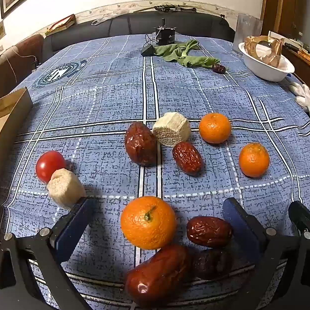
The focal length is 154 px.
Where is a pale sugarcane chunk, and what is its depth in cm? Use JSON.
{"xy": [172, 128], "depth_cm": 12.7}
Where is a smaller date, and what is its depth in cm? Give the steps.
Pixel: (187, 158)
Endpoints: (176, 144), (199, 172)
Size in the image = sqrt((199 - 176)^2 + (172 - 144)^2) = 36 px
True size: about 3.0 cm
Distance = focal length * true size / size in the image = 154 * 3.0 / 36 = 12.8 cm
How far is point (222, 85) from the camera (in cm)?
20.5
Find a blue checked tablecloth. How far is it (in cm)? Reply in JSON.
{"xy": [99, 125], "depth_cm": 16.6}
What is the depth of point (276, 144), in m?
0.148
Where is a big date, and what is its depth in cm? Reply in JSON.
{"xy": [140, 143], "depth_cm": 12.0}
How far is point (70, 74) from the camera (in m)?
0.273
